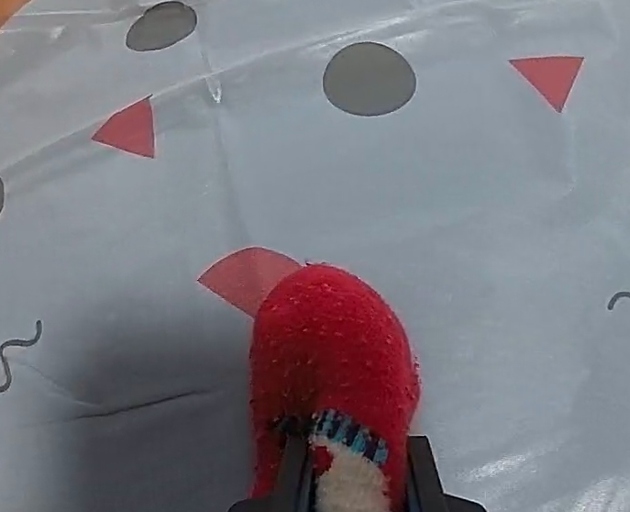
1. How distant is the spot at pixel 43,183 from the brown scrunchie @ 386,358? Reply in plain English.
I don't see a brown scrunchie.
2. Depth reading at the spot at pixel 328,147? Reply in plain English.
The spot at pixel 328,147 is at a depth of 0.174 metres.
